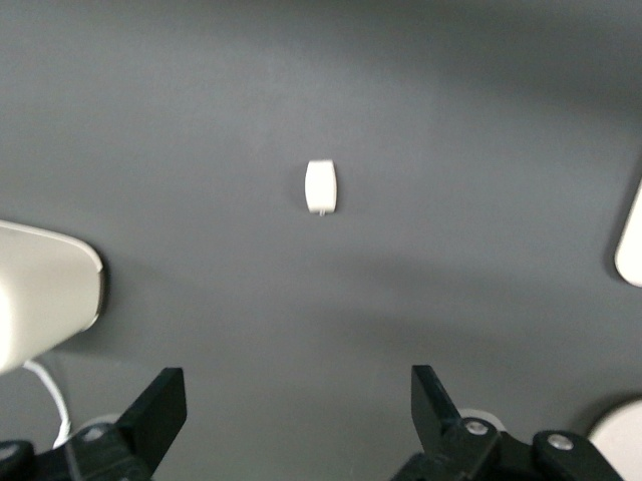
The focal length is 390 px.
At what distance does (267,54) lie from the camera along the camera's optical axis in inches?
18.92

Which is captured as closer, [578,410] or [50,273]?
[50,273]

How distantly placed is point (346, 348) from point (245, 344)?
0.147 metres

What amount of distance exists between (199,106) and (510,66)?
15.25 inches

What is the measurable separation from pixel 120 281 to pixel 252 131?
28.9 cm

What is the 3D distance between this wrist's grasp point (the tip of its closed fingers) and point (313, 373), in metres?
0.418

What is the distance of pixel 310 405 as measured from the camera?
57.5 cm

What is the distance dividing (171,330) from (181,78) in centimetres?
34.9

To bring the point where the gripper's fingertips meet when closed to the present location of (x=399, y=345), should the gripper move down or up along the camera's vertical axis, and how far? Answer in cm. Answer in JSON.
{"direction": "down", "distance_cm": 7.9}

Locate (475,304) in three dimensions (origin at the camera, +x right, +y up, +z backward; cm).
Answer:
(20.5, -8.0, -52.3)

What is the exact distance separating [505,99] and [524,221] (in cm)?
15.4

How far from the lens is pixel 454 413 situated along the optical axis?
0.116 m

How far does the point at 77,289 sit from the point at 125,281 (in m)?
0.066

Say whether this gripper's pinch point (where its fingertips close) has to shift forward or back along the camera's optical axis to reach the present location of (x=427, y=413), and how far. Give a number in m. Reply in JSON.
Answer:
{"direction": "back", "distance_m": 0.038}

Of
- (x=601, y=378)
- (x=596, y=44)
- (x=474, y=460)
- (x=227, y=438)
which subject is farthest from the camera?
(x=227, y=438)

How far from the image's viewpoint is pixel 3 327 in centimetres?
40.7

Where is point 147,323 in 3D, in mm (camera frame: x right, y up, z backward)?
(-259, -116, -570)

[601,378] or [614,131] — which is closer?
[614,131]

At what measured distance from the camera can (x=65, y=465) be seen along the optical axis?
98 millimetres

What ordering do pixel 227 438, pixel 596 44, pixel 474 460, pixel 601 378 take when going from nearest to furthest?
1. pixel 474 460
2. pixel 596 44
3. pixel 601 378
4. pixel 227 438

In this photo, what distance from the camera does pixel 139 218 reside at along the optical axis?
538 mm

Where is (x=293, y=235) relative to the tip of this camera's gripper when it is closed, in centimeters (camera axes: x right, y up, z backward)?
(-3.1, 7.4, -36.1)

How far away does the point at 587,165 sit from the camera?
0.476 meters

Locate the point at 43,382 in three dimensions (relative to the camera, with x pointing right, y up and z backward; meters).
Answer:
(-0.440, -0.216, -0.604)

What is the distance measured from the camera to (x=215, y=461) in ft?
2.000

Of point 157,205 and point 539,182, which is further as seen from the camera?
point 157,205

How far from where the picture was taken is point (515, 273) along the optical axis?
0.510m
